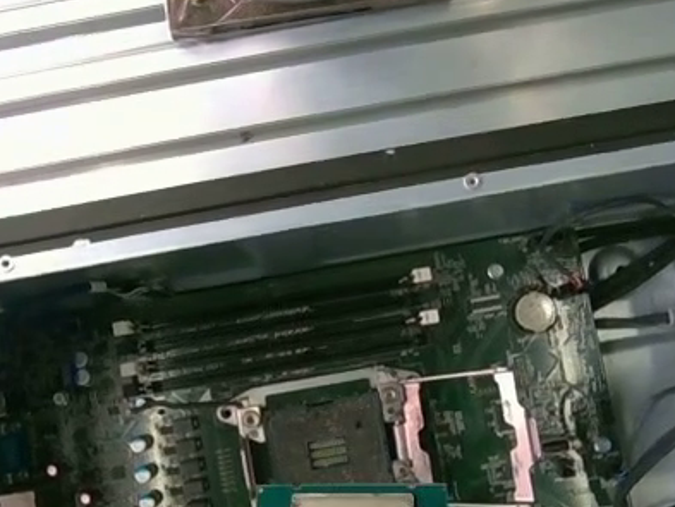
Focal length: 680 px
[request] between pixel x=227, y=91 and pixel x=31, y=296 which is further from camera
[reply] Pixel x=227, y=91 lies farther out.
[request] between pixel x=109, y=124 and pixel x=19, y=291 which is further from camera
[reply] Pixel x=109, y=124 lies farther out.
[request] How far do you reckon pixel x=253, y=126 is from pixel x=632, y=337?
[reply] Just about 23 cm.
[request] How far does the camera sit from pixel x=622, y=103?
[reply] 38 cm, roughly.
